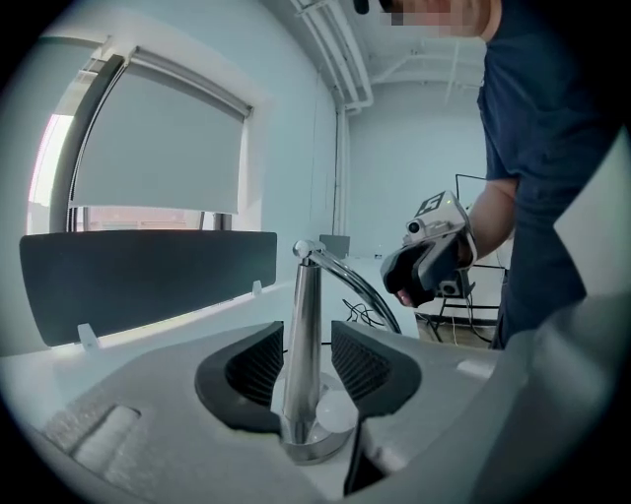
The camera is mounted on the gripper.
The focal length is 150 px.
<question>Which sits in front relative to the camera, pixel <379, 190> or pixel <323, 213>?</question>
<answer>pixel <323, 213></answer>
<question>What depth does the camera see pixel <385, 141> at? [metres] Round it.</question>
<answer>1.5 meters</answer>
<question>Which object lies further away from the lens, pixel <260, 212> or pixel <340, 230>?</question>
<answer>pixel <340, 230></answer>
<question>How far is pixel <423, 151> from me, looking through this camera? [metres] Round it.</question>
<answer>1.3 meters</answer>
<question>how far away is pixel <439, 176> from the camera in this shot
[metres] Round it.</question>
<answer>1.3 meters</answer>
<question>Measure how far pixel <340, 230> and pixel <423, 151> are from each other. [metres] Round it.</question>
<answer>1.4 meters</answer>
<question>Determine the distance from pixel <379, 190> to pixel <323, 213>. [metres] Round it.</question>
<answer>0.8 meters</answer>
